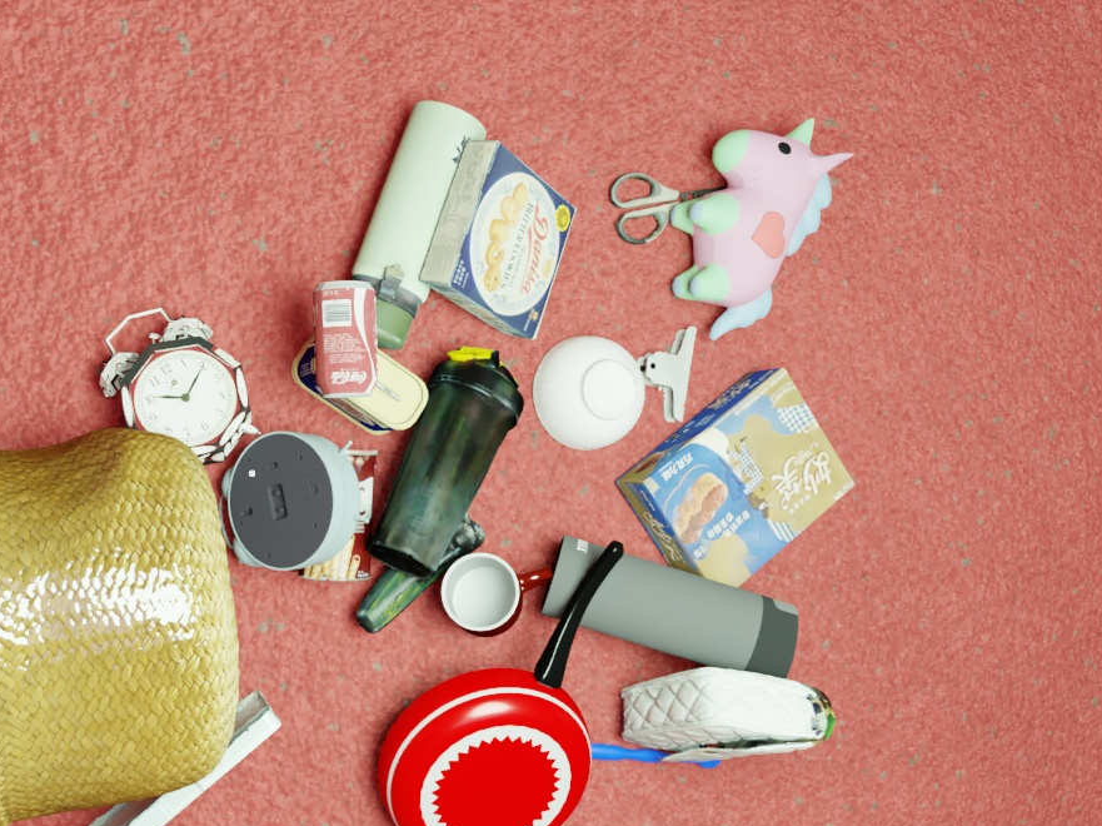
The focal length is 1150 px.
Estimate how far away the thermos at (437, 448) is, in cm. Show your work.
Edges: (497, 352), (390, 567)
Real size parallel to the image plane ≈ 22.5 cm
Size in pixels = sqrt((497 - 390)^2 + (567 - 352)^2) = 240 px
Depth = focal length * real size / size in pixels = 1150 * 22.5 / 240 = 107.8 cm
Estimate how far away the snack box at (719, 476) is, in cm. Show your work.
Edges: (657, 547), (816, 420)
Real size parallel to the image plane ≈ 21.3 cm
Size in pixels = sqrt((816 - 657)^2 + (547 - 420)^2) = 203 px
Depth = focal length * real size / size in pixels = 1150 * 21.3 / 203 = 120.7 cm
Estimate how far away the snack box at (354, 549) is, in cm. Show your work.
Edges: (375, 449), (329, 581)
Real size parallel to the image plane ≈ 13.0 cm
Size in pixels = sqrt((375 - 329)^2 + (581 - 449)^2) = 140 px
Depth = focal length * real size / size in pixels = 1150 * 13.0 / 140 = 106.8 cm
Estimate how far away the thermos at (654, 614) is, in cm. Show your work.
Edges: (553, 573), (796, 648)
Real size parallel to the image plane ≈ 25.0 cm
Size in pixels = sqrt((796 - 553)^2 + (648 - 573)^2) = 254 px
Depth = focal length * real size / size in pixels = 1150 * 25.0 / 254 = 113.2 cm
